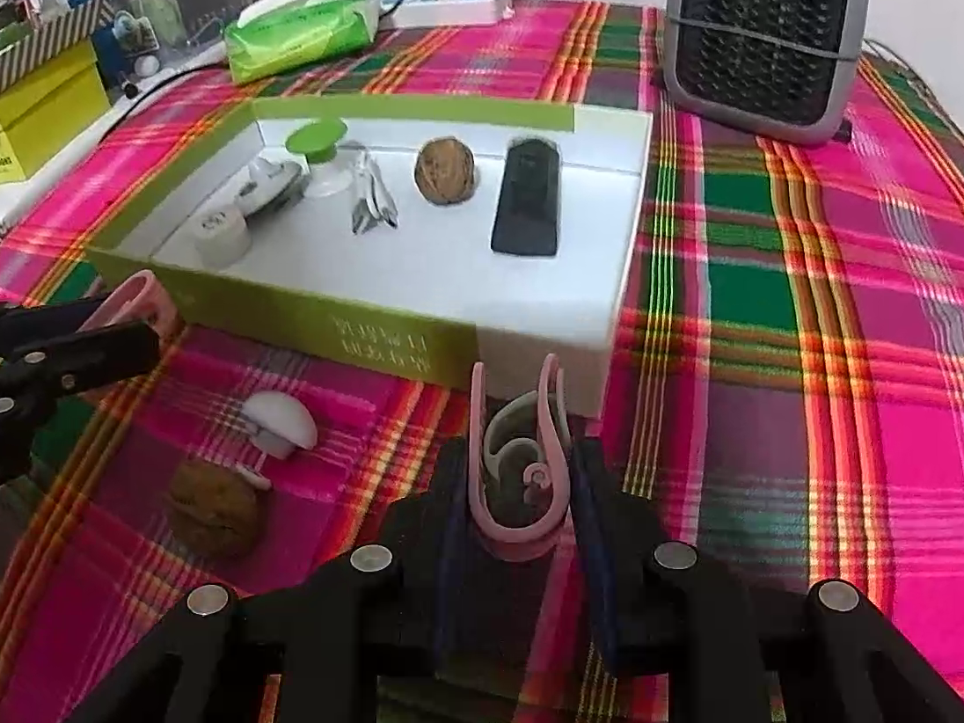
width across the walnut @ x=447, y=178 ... 1 in
